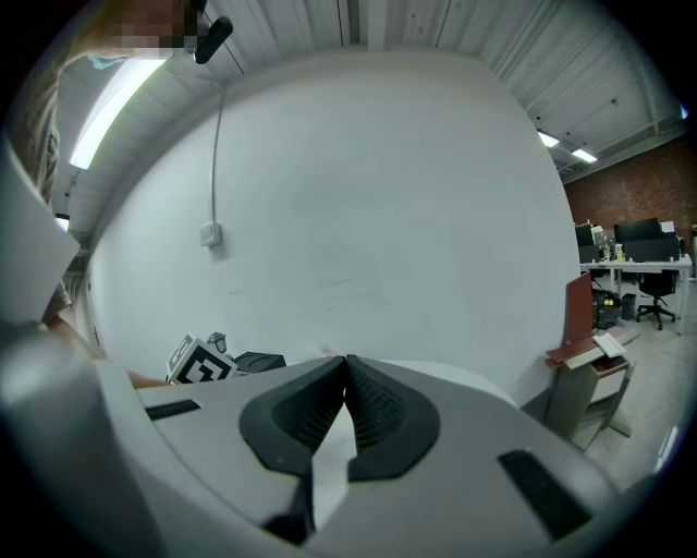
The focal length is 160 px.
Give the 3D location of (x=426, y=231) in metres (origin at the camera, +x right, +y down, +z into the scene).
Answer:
(0.269, -0.161, 0.539)

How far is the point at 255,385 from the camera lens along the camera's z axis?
6.3cm

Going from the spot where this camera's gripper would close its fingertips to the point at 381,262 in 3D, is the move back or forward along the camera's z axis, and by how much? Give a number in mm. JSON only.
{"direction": "forward", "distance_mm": 444}

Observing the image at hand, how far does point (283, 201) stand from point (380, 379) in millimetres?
652

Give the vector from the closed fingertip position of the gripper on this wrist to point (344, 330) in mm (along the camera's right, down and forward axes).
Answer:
(-13, 137, 457)

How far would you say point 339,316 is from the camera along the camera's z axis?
564 millimetres

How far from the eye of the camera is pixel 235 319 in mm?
588

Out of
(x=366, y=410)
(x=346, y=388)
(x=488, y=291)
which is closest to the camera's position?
(x=366, y=410)

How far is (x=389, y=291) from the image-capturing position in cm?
55.2

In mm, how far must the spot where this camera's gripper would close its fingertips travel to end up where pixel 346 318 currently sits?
465

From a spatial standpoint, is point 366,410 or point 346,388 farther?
point 346,388

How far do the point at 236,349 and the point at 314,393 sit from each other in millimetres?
745

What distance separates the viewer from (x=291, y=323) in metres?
0.57

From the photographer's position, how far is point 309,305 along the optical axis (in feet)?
1.87

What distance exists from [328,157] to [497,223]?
727mm

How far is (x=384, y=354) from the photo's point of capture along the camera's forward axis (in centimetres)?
55.7

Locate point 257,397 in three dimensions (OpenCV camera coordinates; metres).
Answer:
(-0.039, 0.050, 0.054)

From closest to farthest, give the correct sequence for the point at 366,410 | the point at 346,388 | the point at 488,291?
the point at 366,410 → the point at 346,388 → the point at 488,291

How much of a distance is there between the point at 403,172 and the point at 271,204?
0.51 meters

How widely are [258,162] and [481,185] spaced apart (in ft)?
3.09

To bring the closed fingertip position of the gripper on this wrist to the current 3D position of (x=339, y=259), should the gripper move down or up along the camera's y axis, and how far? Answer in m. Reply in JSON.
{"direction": "up", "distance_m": 0.112}

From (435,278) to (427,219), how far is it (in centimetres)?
21.2

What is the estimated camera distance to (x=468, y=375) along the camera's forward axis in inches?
11.74

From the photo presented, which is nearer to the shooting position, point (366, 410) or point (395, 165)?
point (366, 410)

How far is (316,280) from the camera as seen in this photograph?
565mm

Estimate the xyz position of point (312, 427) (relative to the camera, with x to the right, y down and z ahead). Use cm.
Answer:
(-2.0, 7.9, 6.7)
